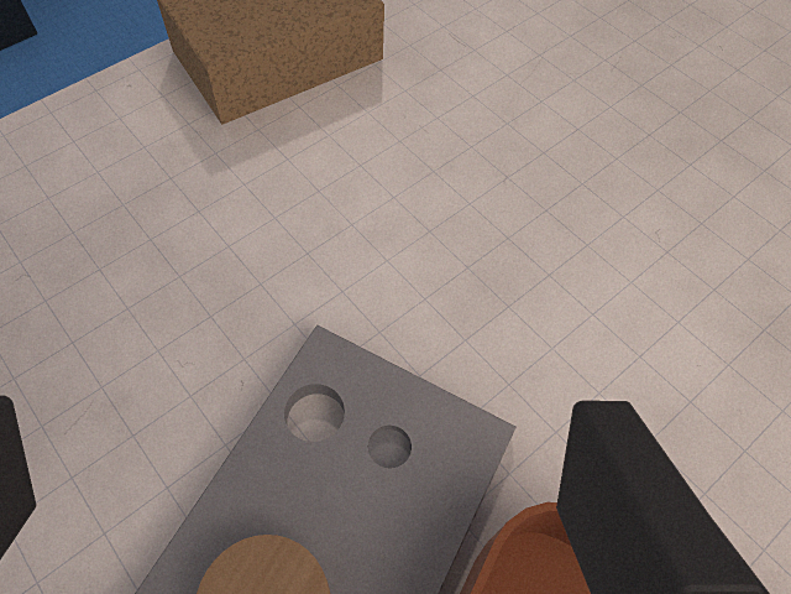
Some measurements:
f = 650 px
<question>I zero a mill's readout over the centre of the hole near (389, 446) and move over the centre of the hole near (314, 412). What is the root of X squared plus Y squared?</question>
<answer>2.7 cm.</answer>
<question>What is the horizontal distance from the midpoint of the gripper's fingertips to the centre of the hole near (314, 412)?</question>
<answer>4.1 cm.</answer>
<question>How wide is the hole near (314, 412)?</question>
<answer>2.0 cm.</answer>
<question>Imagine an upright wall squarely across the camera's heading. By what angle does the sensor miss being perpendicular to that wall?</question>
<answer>30°.</answer>
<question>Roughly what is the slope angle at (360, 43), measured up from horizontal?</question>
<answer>90°.</answer>
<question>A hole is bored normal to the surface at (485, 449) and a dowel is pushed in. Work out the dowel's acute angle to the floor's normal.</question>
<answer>0°.</answer>
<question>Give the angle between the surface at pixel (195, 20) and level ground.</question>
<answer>0°.</answer>
